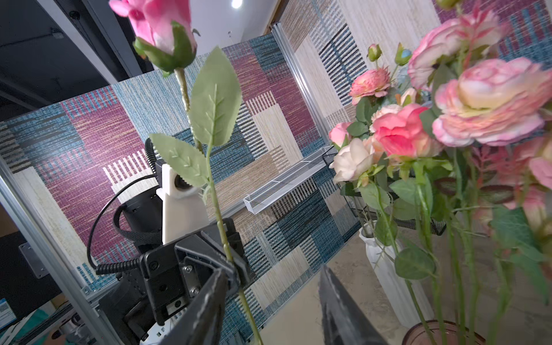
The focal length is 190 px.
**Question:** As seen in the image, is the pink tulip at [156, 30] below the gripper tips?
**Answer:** No.

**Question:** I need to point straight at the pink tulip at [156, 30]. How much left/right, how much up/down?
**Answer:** 0.086 metres to the left, then 0.110 metres up.

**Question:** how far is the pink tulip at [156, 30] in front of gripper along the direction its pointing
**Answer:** 0.114 metres.

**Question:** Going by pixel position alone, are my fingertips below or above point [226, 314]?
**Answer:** Above.

